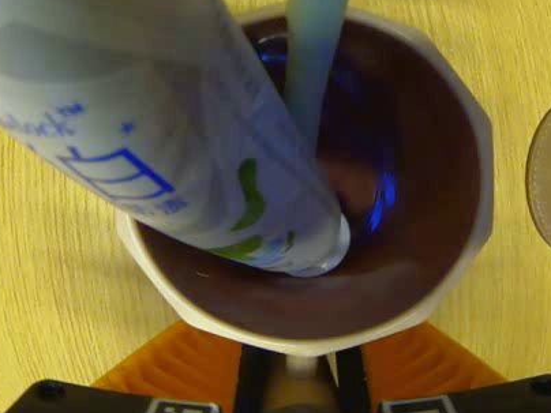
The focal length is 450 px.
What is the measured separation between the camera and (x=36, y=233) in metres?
0.172

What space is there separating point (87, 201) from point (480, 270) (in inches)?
6.63

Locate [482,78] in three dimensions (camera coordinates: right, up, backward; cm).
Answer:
(8.9, 5.9, -16.4)

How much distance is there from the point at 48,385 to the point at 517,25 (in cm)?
22.6

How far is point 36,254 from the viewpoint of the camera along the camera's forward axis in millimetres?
173

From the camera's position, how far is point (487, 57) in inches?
6.42

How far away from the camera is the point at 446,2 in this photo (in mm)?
160

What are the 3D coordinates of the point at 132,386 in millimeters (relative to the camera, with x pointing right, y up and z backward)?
(-32, -48, -89)

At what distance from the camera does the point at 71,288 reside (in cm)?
17.4

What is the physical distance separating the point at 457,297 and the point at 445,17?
0.458 ft

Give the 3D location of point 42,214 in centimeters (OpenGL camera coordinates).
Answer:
(-10.0, -0.9, -17.1)

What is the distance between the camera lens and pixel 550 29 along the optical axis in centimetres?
16.0

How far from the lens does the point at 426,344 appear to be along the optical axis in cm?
10.1

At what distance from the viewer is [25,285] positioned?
17.4cm

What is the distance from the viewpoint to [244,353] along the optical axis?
0.103 m

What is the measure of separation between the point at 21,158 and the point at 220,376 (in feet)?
0.458

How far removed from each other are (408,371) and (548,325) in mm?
132
